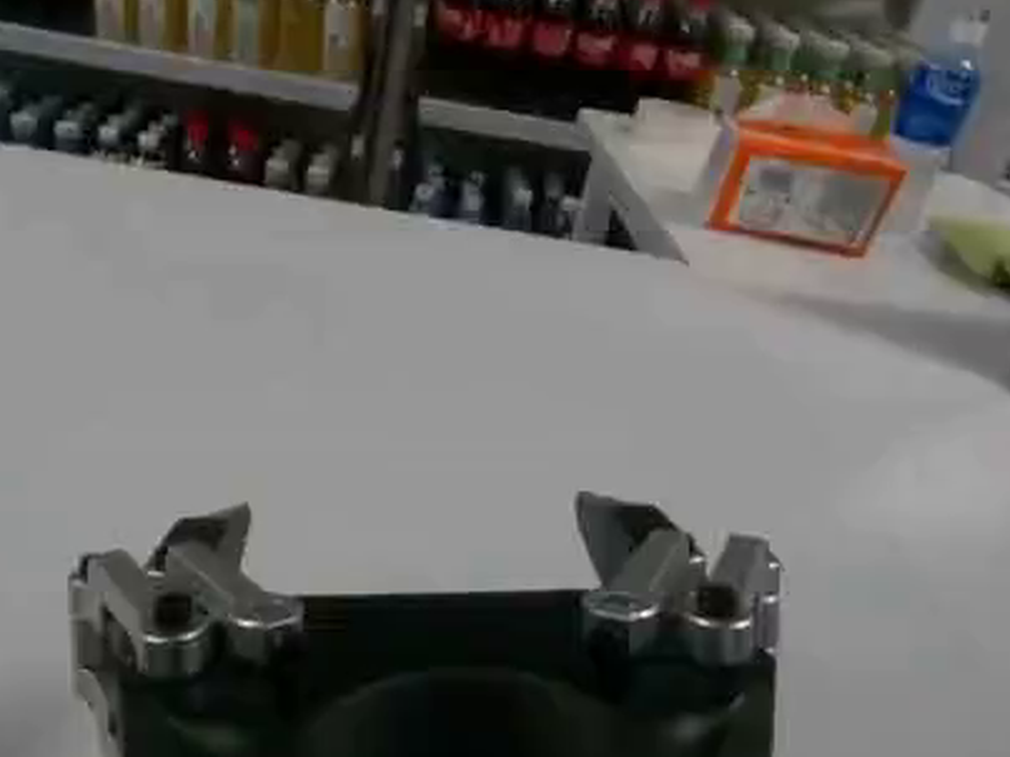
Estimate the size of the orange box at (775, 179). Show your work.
Real span: about 15.9 cm
Opposite edges: (707, 165), (891, 203)
Apparent span = sqrt((891 - 707)^2 + (203 - 165)^2) = 188 px
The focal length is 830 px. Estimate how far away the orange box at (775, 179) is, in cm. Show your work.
Depth = focal length * real span / apparent span = 830 * 15.9 / 188 = 70.2 cm
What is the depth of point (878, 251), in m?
0.781
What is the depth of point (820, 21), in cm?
153.9
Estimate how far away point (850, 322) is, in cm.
60.7
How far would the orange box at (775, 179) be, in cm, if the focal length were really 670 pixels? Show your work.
Depth = focal length * real span / apparent span = 670 * 15.9 / 188 = 56.7 cm
